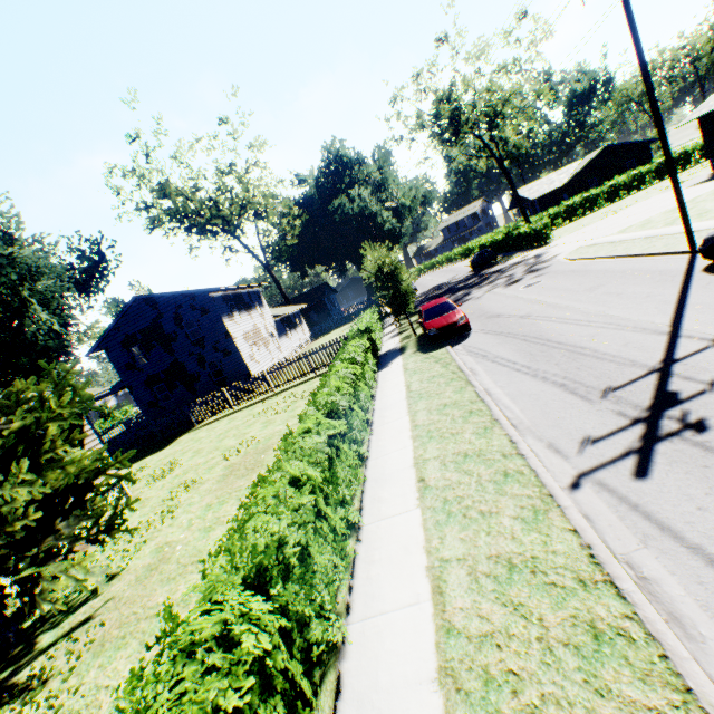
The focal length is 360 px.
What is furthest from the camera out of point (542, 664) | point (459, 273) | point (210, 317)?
point (459, 273)

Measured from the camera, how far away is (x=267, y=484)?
5.71 m

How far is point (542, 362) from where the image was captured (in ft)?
31.4

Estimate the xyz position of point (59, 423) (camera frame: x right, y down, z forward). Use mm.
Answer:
(-6760, 1509, 8117)

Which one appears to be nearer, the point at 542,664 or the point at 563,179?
the point at 542,664

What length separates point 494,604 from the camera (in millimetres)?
3969

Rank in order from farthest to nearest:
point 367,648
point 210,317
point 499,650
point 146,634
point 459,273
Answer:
1. point 459,273
2. point 210,317
3. point 146,634
4. point 367,648
5. point 499,650

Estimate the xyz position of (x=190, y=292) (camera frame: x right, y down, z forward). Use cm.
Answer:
(-1219, -469, 2609)

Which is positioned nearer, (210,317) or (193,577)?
(193,577)

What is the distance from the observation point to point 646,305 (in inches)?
395

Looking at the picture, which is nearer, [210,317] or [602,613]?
[602,613]

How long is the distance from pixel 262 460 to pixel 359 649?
28.2 ft

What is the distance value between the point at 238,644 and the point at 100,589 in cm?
763

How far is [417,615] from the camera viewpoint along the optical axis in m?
4.26

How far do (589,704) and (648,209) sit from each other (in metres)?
32.9

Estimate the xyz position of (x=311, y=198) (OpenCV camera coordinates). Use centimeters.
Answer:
(-801, -2819, 6331)

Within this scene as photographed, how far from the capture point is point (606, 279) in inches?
555

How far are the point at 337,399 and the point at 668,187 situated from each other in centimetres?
4036

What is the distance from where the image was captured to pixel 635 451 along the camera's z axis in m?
5.27

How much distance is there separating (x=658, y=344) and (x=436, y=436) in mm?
5216

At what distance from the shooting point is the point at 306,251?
58469mm

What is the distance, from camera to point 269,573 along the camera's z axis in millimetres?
3758

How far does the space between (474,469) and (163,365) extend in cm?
2794
